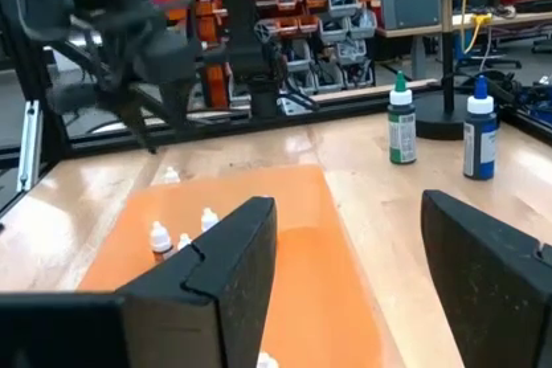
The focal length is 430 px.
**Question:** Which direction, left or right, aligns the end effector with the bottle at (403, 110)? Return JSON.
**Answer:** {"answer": "right"}

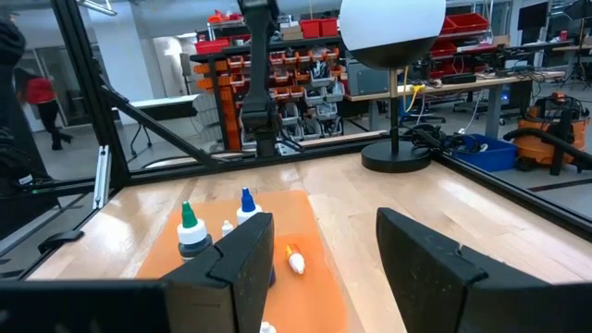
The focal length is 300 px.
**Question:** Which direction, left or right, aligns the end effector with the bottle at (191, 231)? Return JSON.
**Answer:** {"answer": "left"}

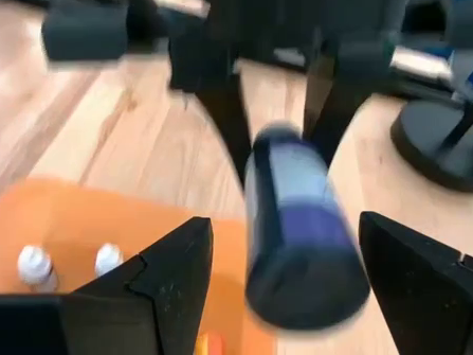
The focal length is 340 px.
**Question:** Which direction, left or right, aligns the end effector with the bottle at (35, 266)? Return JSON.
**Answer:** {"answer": "left"}

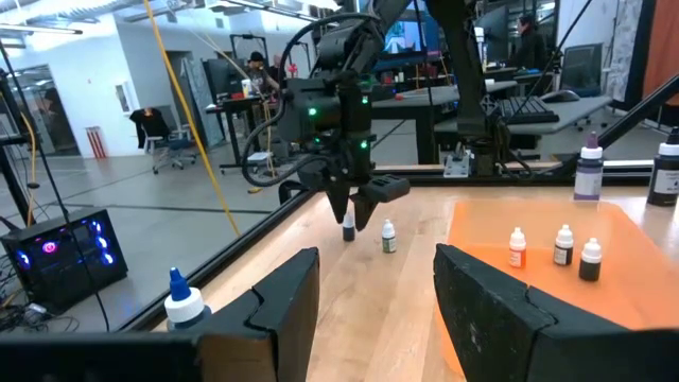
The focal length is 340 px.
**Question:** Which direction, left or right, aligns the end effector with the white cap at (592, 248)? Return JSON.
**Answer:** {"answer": "right"}

